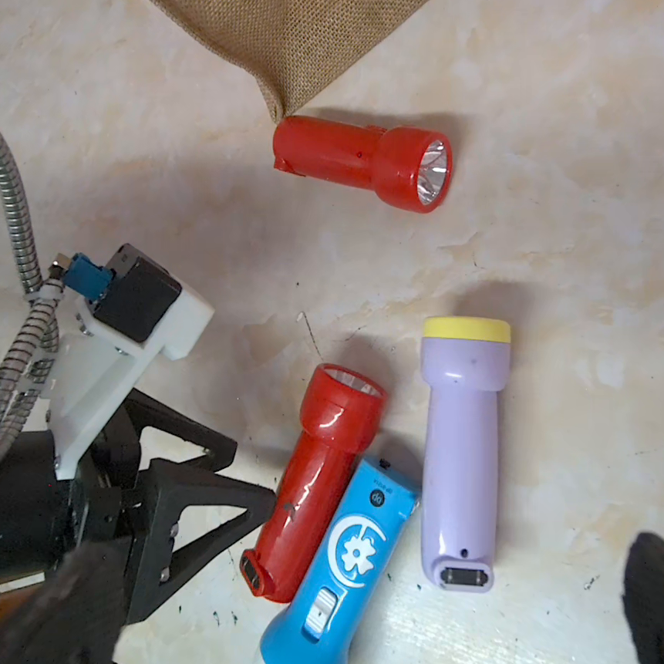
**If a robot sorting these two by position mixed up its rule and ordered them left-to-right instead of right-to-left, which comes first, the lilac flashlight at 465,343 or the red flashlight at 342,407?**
the red flashlight

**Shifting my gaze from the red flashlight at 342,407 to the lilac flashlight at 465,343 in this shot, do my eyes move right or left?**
right

